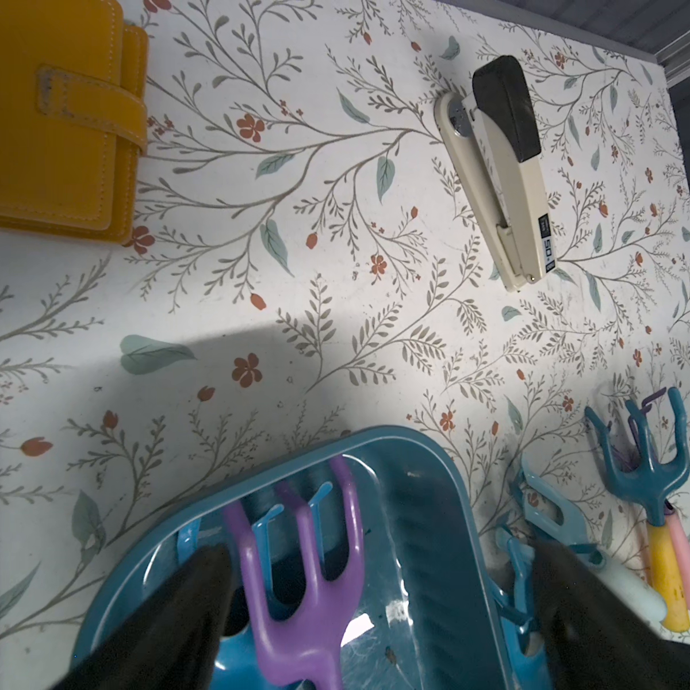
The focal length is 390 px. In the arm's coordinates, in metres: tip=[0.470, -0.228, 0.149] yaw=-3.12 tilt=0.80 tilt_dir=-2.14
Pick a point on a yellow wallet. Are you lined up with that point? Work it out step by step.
Yellow wallet: at (10, 119)
Spot straight below the gripper: (254, 485)
Gap right in the image ≈ -0.110 m
Gap up in the image ≈ 0.143 m
Image right, in the arm's axes = (cos(yaw), sin(yaw)) = (cos(-3.12), sin(-3.12)) = (-1.000, -0.022)
Image up, in the arm's axes = (-sin(yaw), cos(yaw)) = (0.022, -1.000)
Move = gap right × image right + gap up × image up = -0.110 × (-1.000, -0.022) + 0.143 × (0.022, -1.000) = (0.113, -0.141) m
New position = tip + move = (0.470, -0.228) + (0.113, -0.141) = (0.583, -0.369) m
Length of the move = √(0.113² + (-0.141)²) = 0.181 m
Lined up (within 0.02 m)? 0.181 ≥ 0.02, so no
